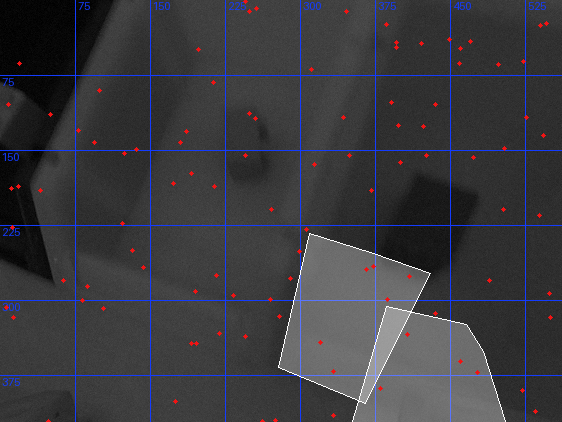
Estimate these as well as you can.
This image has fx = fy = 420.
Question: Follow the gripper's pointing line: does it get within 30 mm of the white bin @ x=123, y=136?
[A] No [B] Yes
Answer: [A]

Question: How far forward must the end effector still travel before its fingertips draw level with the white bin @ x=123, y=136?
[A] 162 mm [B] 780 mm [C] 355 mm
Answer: [A]

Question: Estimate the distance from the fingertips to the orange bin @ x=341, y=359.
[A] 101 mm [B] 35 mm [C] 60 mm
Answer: [A]

